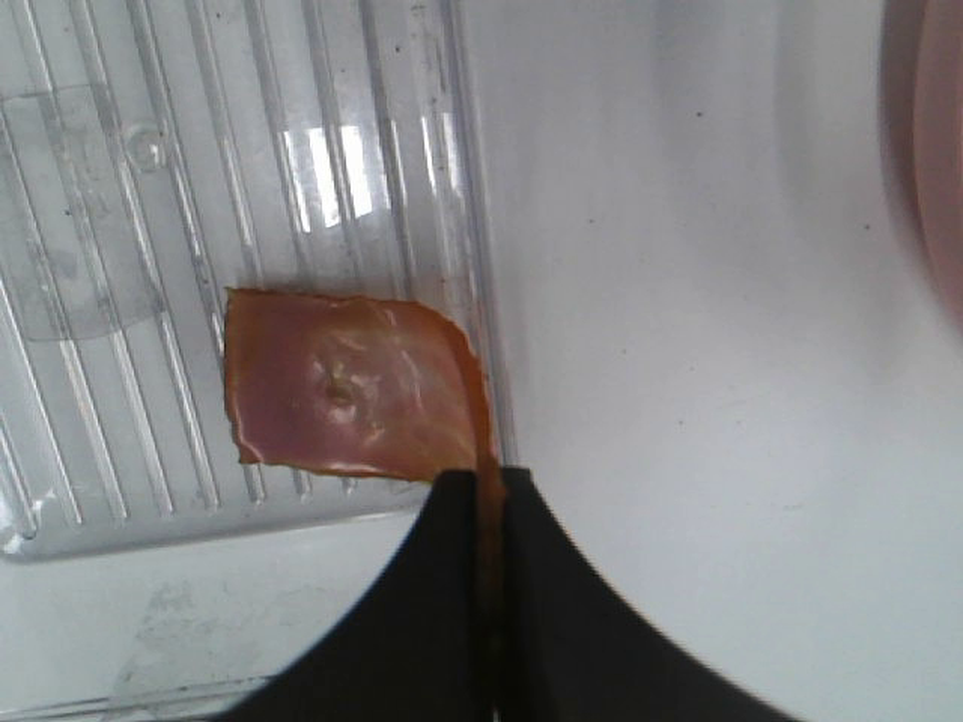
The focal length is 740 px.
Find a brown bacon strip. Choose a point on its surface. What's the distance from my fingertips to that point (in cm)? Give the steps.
Where the fingertips would meet: pixel (478, 522), depth ≈ 12.1 cm
Brown bacon strip: pixel (354, 402), depth ≈ 16.4 cm
Forward = object depth - fingertip depth = 16.4 - 12.1 = 4.3 cm
Right of the fingertips ≈ -2.7 cm
Down from the fingertips ≈ -1.5 cm
Total distance = √(forward² + right² + down²) = √(4.3² + (-2.7)² + (-1.5)²) = 5.3 cm
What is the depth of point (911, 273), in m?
0.173
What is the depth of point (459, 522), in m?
0.098
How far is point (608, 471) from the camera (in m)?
0.185
